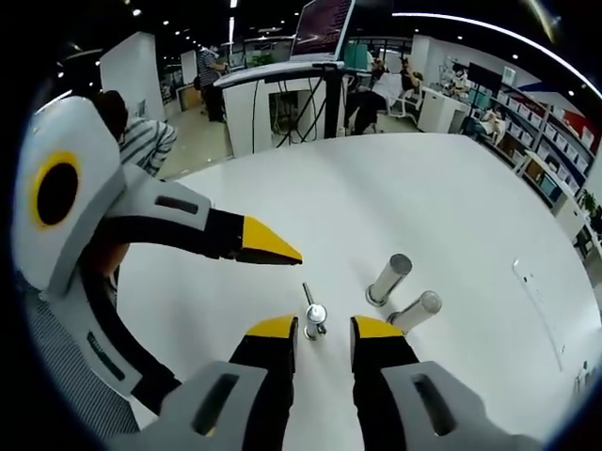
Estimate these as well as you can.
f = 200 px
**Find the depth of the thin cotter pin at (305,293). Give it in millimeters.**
192

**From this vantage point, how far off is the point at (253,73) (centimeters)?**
27.0

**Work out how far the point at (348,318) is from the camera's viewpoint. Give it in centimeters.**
17.7

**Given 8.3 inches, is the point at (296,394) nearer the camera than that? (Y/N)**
Y.

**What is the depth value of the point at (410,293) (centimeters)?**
19.2

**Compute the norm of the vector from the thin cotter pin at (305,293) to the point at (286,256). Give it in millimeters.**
83

